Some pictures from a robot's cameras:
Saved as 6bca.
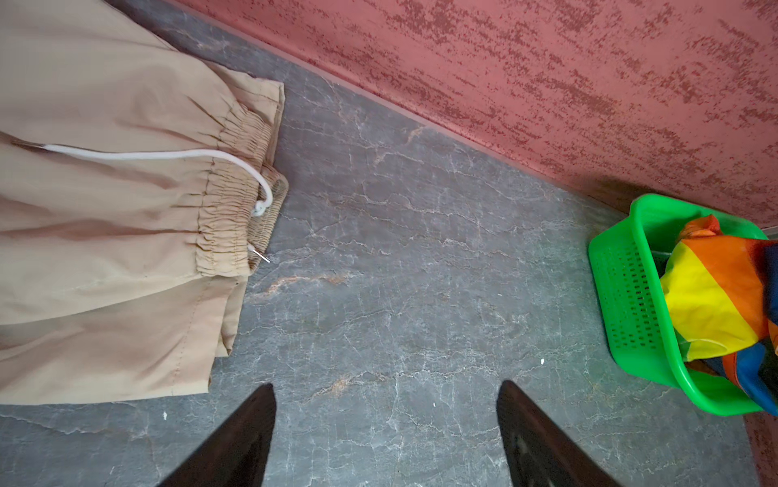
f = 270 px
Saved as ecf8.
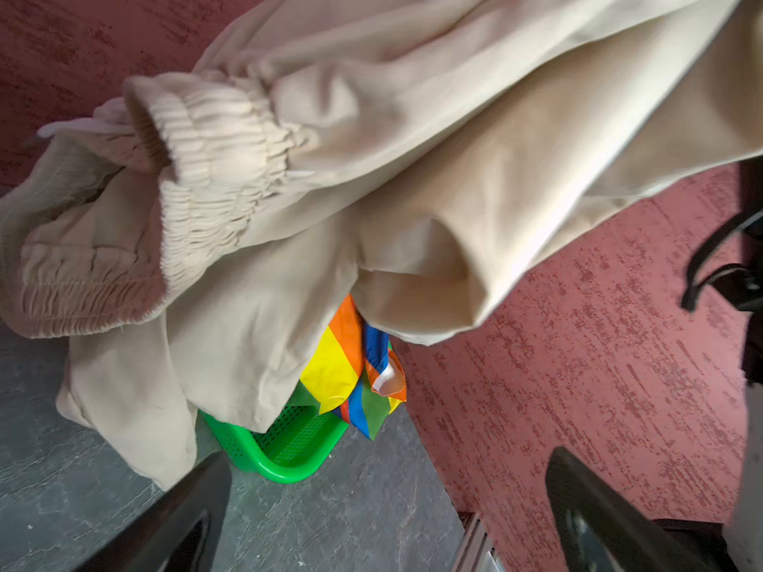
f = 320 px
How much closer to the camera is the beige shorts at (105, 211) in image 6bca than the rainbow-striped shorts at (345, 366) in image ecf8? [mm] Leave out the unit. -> 218
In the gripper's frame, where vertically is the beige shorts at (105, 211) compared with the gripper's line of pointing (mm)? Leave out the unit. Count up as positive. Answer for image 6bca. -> 9
